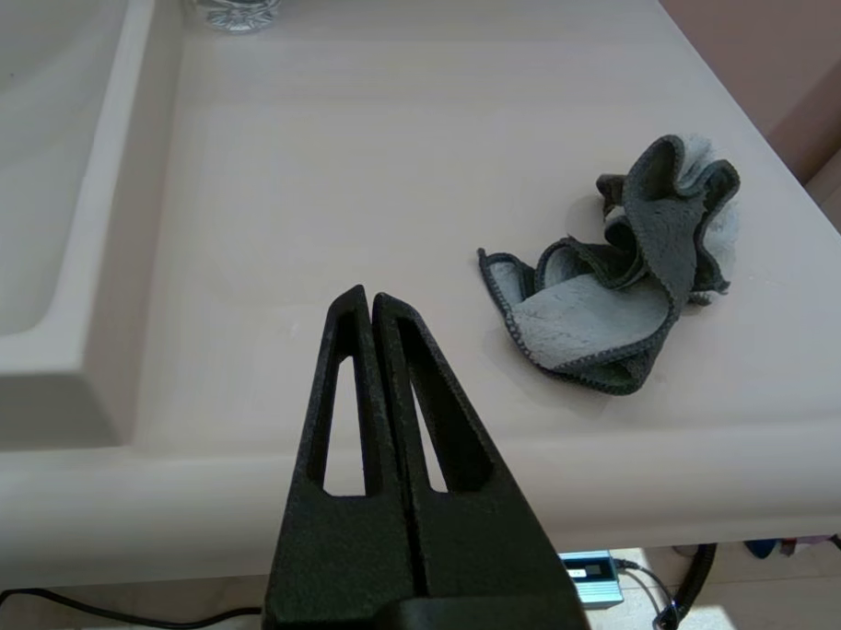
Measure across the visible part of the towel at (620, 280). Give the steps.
Physical size: about 12.1 cm
Edges: (516, 346), (727, 214)
Size in pixels = sqrt((727 - 516)^2 + (346 - 214)^2) = 249 px
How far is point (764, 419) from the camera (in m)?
0.27
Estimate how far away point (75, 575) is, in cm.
24.4
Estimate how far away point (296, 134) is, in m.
0.37
